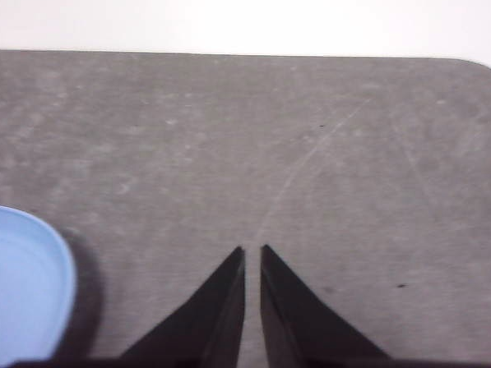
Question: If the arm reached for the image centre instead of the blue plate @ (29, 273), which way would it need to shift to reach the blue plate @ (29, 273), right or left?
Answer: left

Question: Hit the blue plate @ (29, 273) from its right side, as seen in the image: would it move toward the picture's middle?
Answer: no

